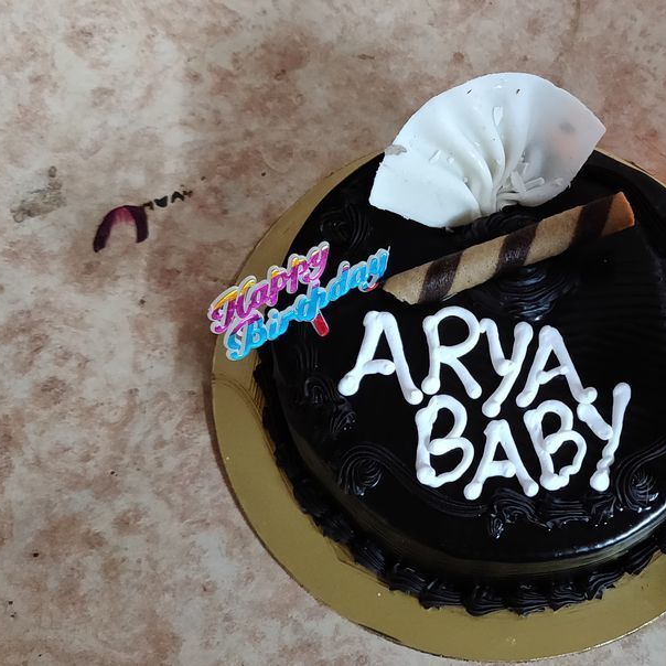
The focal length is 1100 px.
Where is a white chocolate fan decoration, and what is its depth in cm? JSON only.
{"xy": [484, 151], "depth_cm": 40.2}
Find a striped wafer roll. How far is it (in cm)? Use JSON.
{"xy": [513, 251], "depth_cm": 39.2}
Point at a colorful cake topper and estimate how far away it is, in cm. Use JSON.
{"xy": [302, 308], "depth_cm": 38.7}
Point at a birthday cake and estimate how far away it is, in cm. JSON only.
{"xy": [504, 363], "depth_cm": 38.7}
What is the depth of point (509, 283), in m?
0.40
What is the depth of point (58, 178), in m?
0.48
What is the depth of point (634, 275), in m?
0.41
